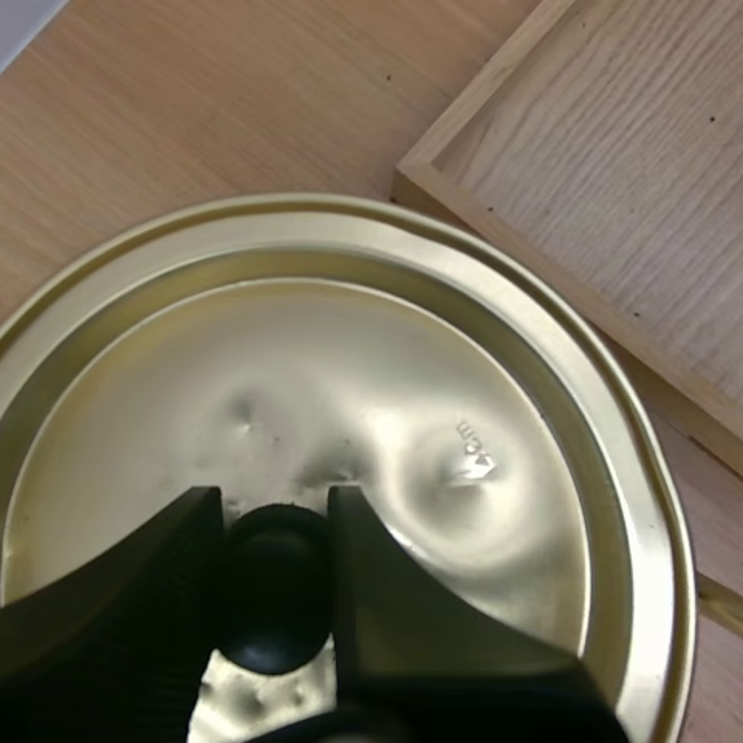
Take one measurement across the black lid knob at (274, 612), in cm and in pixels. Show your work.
Real size ≈ 3.2 cm
Opposite edges: (274, 505), (274, 675)
Size in the image = 675 - 505 = 170 px
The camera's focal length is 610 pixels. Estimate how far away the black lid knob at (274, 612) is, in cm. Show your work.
Depth = focal length * real size / size in the image = 610 * 3.2 / 170 = 11.5 cm
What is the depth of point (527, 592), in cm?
13.2
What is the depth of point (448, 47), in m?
0.22
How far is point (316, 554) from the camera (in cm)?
11.7
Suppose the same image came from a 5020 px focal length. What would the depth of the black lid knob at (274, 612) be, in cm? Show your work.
Depth = focal length * real size / size in the image = 5020 * 3.2 / 170 = 94.5 cm
